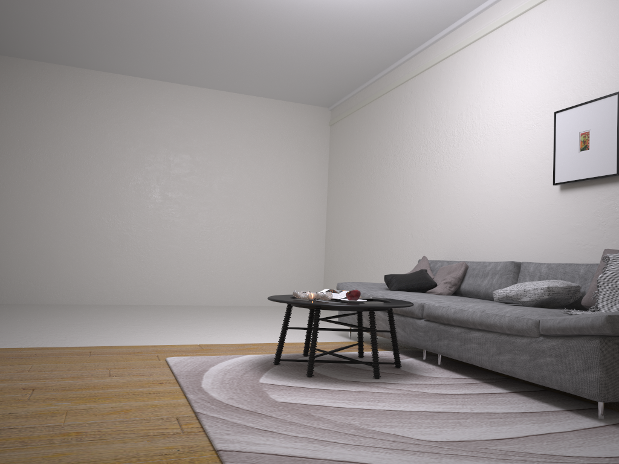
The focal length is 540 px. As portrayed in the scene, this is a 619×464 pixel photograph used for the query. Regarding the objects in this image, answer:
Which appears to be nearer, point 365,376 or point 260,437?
point 260,437

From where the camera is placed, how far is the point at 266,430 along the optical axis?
2.08 m

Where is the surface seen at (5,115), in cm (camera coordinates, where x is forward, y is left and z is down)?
(695, 423, -152)

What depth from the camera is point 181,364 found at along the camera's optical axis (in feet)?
10.8

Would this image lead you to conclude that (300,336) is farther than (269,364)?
Yes

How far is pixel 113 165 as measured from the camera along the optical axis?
743cm

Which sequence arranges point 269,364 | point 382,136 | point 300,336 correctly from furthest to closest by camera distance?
point 382,136
point 300,336
point 269,364

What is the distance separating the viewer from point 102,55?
682 cm

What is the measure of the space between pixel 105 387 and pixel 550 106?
3.76 meters

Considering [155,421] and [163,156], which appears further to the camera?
[163,156]

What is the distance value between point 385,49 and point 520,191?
2.67 metres

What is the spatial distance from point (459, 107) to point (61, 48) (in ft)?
16.1

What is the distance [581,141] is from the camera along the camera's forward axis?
12.8 feet

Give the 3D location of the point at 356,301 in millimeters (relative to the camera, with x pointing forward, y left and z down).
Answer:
(3311, -161, 424)

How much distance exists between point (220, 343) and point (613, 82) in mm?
3531

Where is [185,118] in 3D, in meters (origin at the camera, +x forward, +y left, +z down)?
(7.83, 2.13, -1.67)

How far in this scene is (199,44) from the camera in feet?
20.8

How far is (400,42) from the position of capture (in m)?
6.06

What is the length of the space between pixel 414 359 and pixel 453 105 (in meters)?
2.89

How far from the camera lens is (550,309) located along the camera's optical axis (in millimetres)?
3155

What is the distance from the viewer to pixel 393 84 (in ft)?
22.0

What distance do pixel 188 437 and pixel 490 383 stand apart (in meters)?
1.84

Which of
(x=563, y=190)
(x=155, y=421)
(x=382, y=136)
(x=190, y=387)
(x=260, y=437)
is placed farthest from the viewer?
(x=382, y=136)
